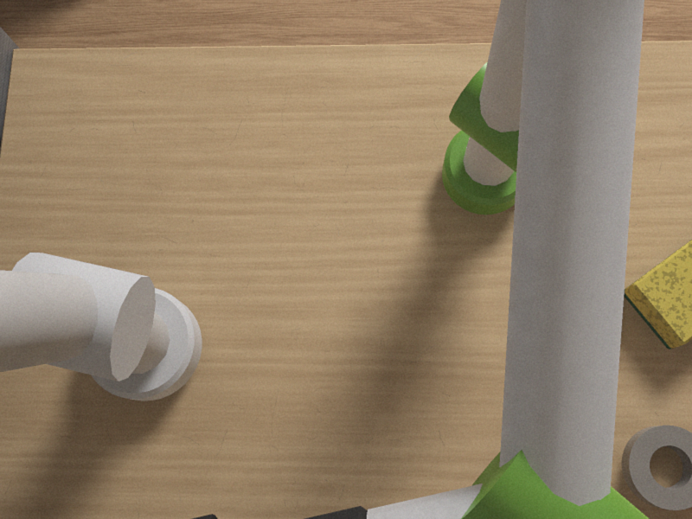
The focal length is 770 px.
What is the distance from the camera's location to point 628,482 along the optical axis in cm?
59.5

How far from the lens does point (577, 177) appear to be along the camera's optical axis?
27.5cm

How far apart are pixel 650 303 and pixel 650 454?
0.379ft

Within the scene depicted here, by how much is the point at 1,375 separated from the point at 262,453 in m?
0.230

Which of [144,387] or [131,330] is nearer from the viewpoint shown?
[131,330]

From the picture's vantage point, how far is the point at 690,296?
601 millimetres

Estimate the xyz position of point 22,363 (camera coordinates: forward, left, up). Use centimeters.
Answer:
(39.3, 16.5, -5.3)

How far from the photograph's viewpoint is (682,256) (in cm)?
60.9

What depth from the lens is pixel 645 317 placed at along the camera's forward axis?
2.043 feet

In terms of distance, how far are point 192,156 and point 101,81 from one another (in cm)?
11.4

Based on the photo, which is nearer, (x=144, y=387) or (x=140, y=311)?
(x=140, y=311)

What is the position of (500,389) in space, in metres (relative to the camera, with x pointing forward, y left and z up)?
(0.622, -0.125, -0.105)

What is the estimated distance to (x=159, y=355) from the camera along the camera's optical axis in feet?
1.947

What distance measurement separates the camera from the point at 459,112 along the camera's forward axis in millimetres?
533

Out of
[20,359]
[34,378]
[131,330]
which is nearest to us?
[20,359]

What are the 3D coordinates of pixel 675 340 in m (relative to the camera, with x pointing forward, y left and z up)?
(0.598, -0.256, -0.063)

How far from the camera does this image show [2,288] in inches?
14.28

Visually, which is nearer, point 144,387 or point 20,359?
point 20,359

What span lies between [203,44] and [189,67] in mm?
822

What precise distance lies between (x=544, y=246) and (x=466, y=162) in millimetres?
346

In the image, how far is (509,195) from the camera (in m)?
0.625

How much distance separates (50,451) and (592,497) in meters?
0.480

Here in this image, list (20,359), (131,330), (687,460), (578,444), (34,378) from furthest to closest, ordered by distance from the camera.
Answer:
(34,378) > (687,460) > (131,330) > (20,359) > (578,444)
